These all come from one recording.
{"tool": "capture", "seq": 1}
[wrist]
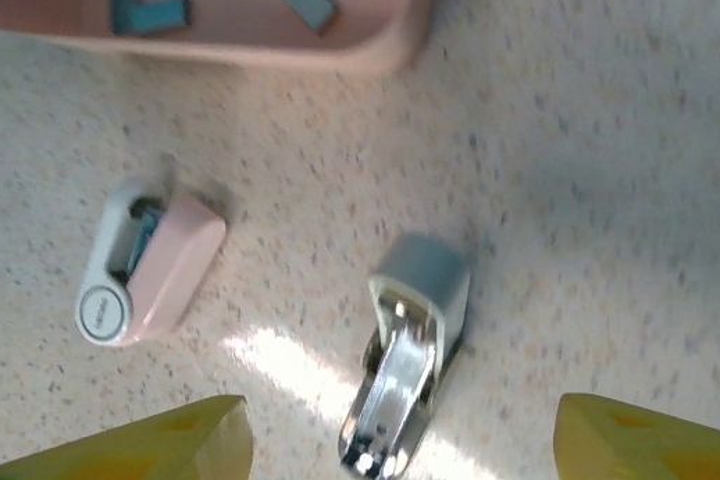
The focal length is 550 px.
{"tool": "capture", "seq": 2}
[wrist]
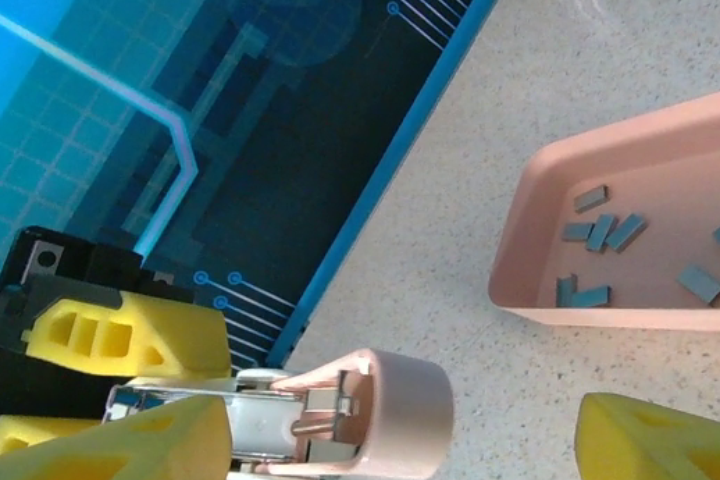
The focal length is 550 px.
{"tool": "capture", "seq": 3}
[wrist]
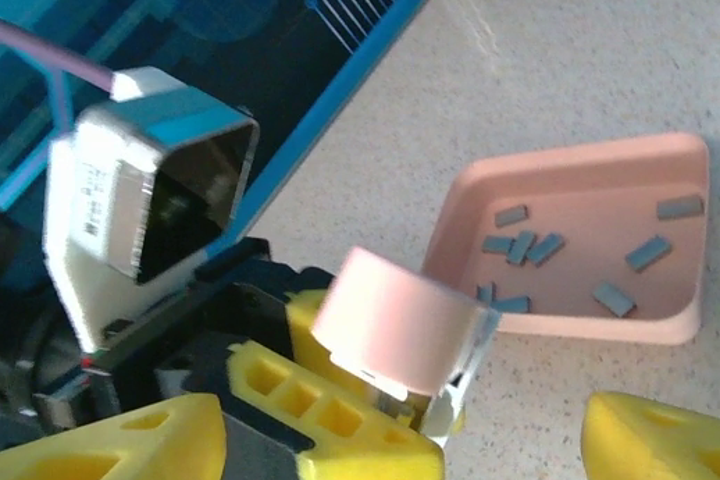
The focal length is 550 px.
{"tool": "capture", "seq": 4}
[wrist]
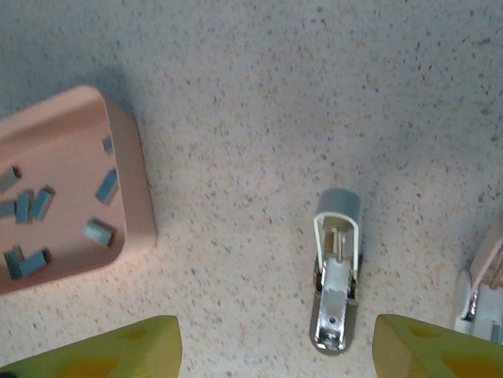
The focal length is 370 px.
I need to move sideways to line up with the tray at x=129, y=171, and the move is 10 centimetres to the left.
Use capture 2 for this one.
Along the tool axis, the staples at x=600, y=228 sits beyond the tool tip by 26 centimetres.
